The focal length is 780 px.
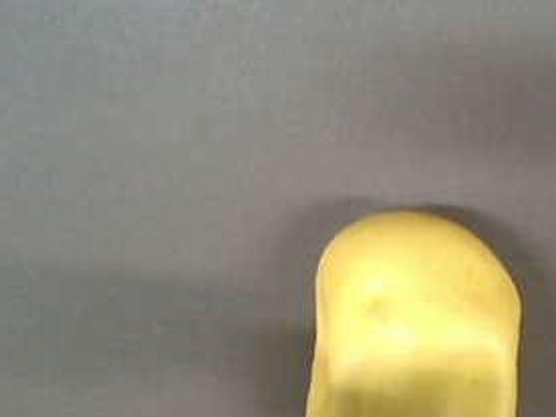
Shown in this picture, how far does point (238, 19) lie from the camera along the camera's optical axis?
0.203 meters

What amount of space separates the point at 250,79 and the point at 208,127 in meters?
0.017

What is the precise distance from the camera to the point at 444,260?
173 mm

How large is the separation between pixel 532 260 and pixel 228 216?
0.272 ft

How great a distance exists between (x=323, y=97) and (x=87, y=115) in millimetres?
63

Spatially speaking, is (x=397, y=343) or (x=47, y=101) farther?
(x=47, y=101)

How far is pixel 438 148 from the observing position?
20.0 cm

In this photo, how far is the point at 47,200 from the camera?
226 millimetres

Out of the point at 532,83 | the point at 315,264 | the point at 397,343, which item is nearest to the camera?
the point at 397,343

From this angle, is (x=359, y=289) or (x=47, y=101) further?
(x=47, y=101)

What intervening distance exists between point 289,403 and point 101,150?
0.285ft

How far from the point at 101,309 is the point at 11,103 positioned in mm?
60

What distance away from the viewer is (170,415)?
9.22 inches

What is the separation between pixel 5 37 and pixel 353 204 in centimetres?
10.0

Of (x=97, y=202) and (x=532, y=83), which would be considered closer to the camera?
(x=532, y=83)

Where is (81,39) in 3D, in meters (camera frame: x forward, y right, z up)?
(0.213, -0.049, 0.044)

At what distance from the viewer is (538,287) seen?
203 millimetres

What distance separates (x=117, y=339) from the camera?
0.760 ft

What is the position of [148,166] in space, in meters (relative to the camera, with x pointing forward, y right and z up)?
(0.218, -0.033, 0.011)

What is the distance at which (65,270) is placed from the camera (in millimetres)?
230

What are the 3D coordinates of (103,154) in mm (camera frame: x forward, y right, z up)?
(220, -45, 14)

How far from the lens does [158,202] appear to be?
21.9 centimetres

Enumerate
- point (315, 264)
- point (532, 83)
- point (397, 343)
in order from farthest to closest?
point (315, 264)
point (532, 83)
point (397, 343)
